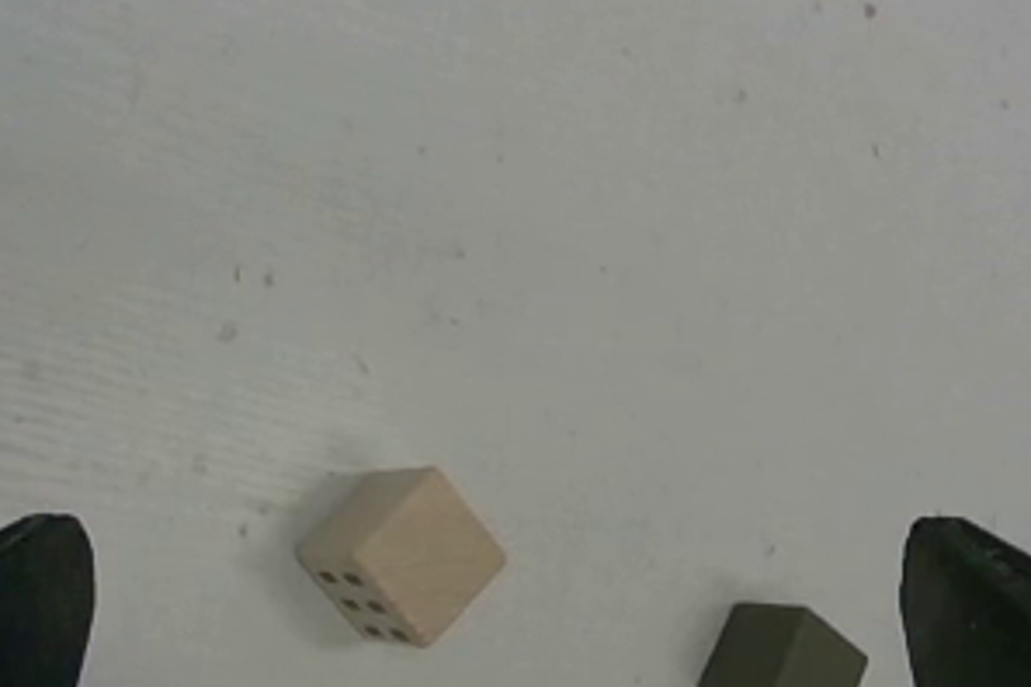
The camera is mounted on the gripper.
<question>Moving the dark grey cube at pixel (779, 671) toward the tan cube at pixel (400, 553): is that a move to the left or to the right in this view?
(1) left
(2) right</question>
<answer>1</answer>
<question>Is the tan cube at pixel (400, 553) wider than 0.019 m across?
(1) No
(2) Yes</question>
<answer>2</answer>
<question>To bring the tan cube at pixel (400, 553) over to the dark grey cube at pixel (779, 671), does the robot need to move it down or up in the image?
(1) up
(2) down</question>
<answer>2</answer>
